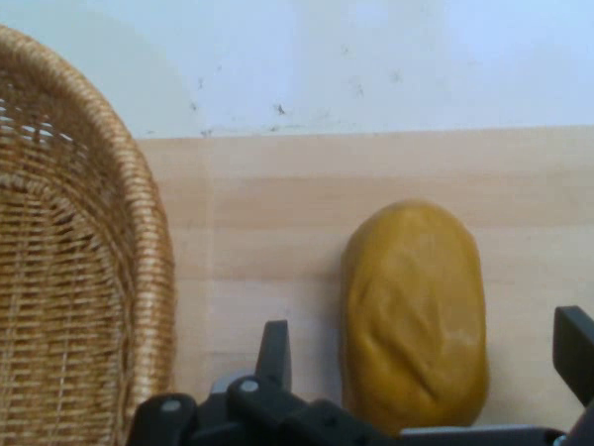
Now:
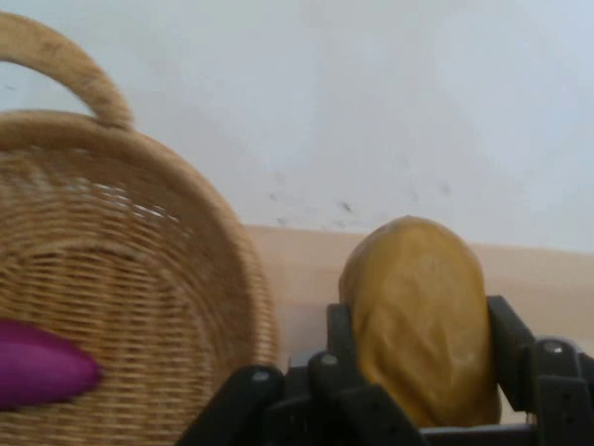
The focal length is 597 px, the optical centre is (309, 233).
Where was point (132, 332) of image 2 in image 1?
[25, 274]
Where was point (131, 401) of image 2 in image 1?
[28, 354]
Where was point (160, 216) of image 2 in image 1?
[50, 135]
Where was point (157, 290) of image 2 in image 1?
[54, 223]
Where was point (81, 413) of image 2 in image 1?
out of view
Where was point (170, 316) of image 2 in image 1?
[70, 251]
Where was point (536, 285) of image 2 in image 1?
[507, 177]
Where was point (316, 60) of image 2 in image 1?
out of view
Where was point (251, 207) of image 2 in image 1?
[168, 121]
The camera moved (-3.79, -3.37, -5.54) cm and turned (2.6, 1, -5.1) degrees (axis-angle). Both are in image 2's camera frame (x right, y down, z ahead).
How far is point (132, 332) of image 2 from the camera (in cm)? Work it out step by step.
Same point in image 1: (25, 274)
Lens distortion: small
Without the rotation = (25, 274) rotated by (-2.6, -1, 5.1) degrees = (7, 276)
Shift in x = 7 - 132 = -125 px
Pixels from centre = 7 - 309 = -302 px
Depth = (focal length * move right - pixels from centre * move ahead) / shift = (597 * (-3.79) - (-302) * (-5.54)) / (-125) = (-2262.63 - 1673.08) / (-125) = -3935.71 / (-125) = 31.5 cm
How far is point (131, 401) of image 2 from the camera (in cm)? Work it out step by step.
Same point in image 1: (28, 354)
Lens distortion: small
Without the rotation = (28, 354) rotated by (-2.6, -1, 5.1) degrees = (1, 357)
Shift in x = 1 - 131 = -130 px
Pixels from centre = 1 - 309 = -308 px
Depth = (focal length * move right - pixels from centre * move ahead) / shift = (597 * (-3.79) - (-308) * (-5.54)) / (-130) = (-2262.63 - 1706.32) / (-130) = -3968.95 / (-130) = 30.5 cm
